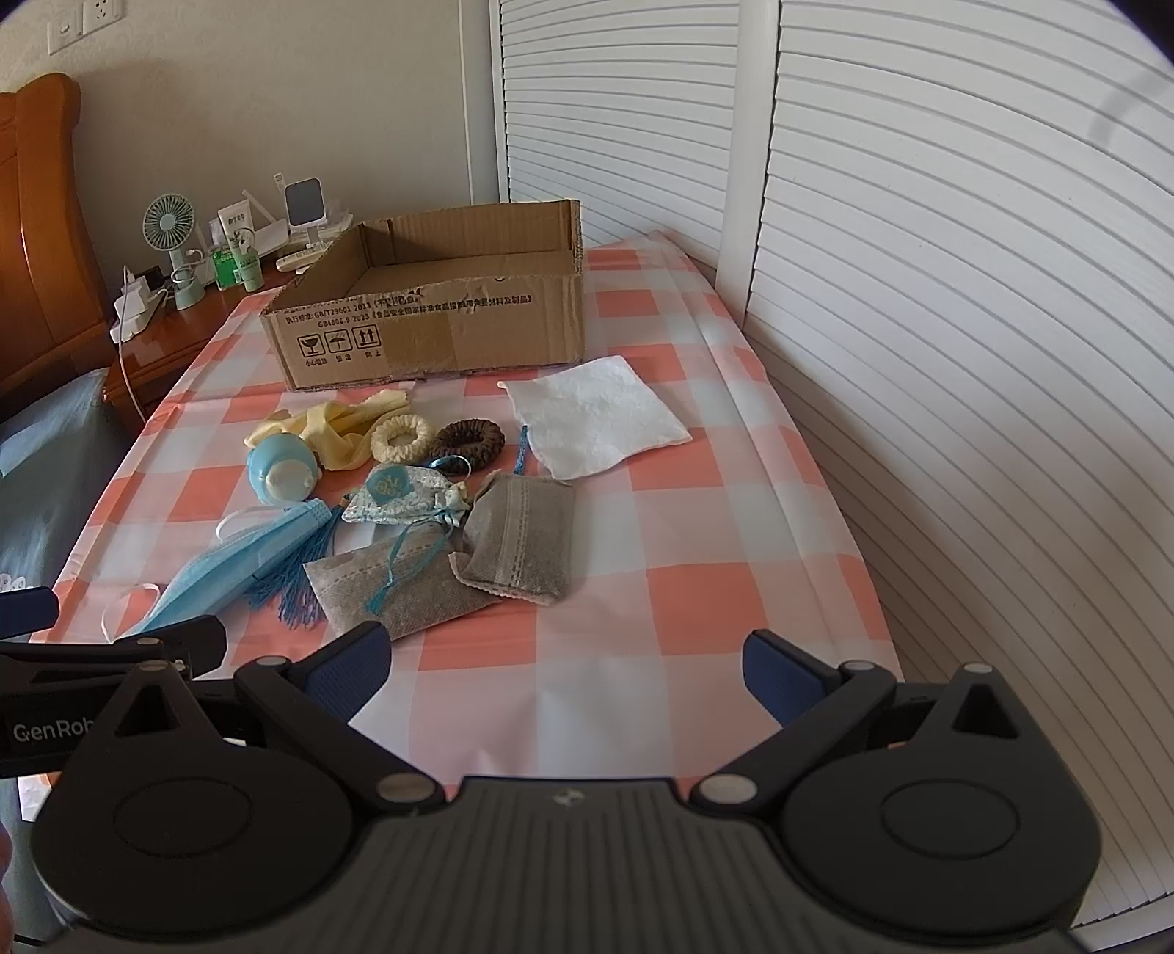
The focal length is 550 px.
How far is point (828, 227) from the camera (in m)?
0.38
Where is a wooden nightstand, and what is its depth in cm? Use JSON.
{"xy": [161, 352], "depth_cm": 63.9}
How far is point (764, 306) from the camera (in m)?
0.50
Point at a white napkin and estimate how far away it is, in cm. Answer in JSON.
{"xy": [593, 415], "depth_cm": 37.0}
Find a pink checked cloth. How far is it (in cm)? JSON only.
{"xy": [723, 534], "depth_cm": 29.4}
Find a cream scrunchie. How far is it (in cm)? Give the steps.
Position in the image: (385, 452)
Opposite edges: (370, 439), (434, 439)
Apparent span = 434 - 370 = 64 px
Physical span: about 4.2 cm
Distance = focal length * physical span / apparent span = 550 * 4.2 / 64 = 36.1 cm
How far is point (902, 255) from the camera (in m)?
0.33
